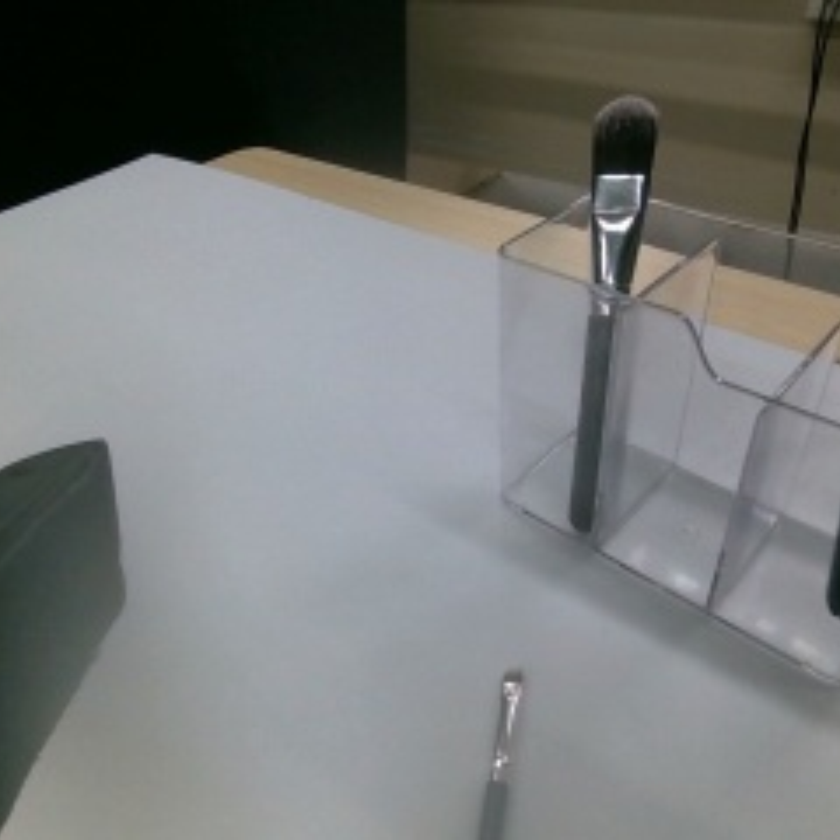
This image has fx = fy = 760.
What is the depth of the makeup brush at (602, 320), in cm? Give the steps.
True span ~ 14.0 cm
Edges: (577, 526), (630, 95)
Apparent span = sqrt((630 - 577)**2 + (526 - 95)**2) = 434 px
Depth = focal length * true span / apparent span = 760 * 14.0 / 434 = 24.5 cm
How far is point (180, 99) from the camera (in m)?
1.105
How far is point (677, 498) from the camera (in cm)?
22.0
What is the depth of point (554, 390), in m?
0.234
